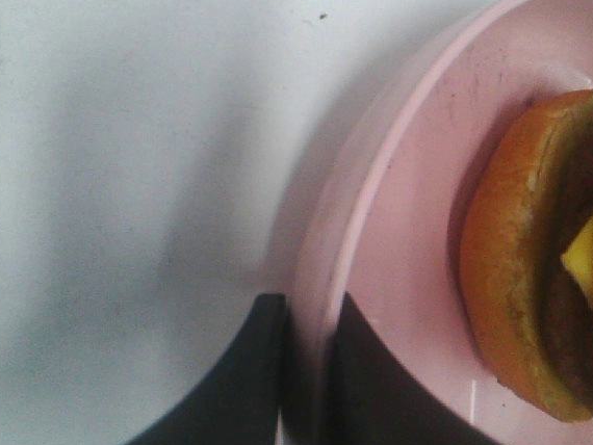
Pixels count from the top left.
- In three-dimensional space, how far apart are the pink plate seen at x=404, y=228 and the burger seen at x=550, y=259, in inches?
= 1.5
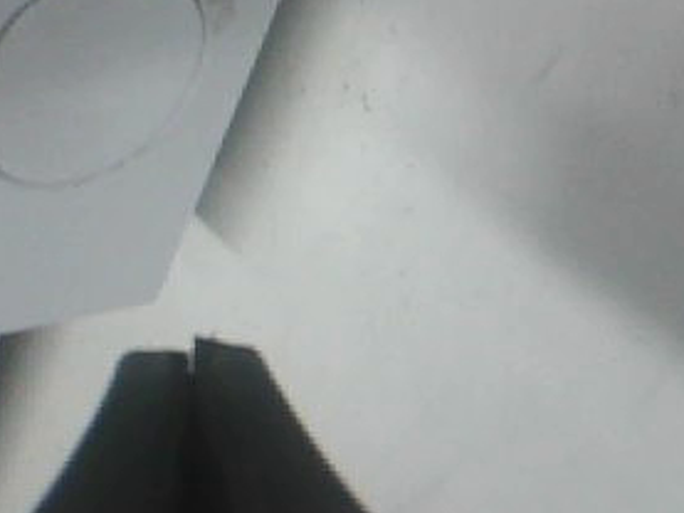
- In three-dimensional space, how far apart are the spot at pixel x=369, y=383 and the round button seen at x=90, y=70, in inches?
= 2.6
